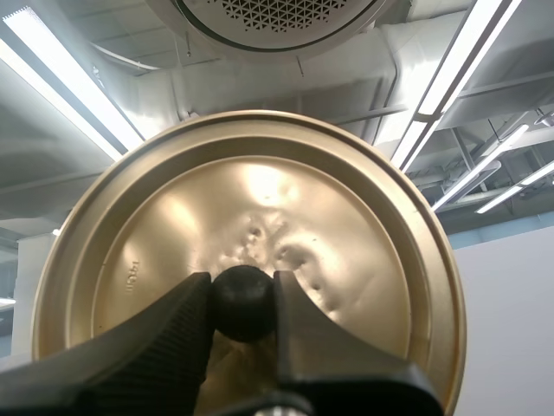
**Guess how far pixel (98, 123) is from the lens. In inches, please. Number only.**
72.4

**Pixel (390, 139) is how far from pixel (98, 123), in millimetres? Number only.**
2320

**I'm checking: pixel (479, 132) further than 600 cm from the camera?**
no

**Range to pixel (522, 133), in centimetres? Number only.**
338.6

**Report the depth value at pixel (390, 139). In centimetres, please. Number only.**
302.7

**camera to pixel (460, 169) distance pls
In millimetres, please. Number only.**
4483

